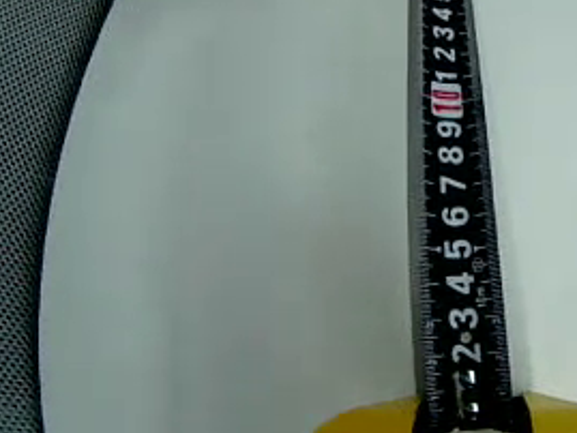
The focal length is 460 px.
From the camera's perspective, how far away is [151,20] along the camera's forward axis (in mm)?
228

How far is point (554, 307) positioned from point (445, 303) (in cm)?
3.7

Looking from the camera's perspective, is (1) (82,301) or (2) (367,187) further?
(1) (82,301)

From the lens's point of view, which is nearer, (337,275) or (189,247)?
(337,275)

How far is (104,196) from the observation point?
20.1cm

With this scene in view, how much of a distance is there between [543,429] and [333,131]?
0.12 meters

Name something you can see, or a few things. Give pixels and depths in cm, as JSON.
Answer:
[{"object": "blade", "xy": [442, 133], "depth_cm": 13.1}]

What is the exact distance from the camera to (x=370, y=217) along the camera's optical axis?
15.0 centimetres

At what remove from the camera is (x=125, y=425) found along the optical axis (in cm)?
16.6

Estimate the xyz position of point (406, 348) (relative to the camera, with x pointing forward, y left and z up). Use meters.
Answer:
(0.134, -0.034, -0.041)

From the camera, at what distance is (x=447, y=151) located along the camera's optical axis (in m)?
0.13

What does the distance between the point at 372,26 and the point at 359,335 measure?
12.0 centimetres

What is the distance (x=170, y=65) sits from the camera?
0.685 ft

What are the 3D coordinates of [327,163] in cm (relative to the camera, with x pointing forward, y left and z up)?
(16.1, -1.4, 1.9)

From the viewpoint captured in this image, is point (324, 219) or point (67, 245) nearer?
point (324, 219)

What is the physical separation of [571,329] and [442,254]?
1.89 inches

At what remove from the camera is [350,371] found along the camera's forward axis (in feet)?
0.46

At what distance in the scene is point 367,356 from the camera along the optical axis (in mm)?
138
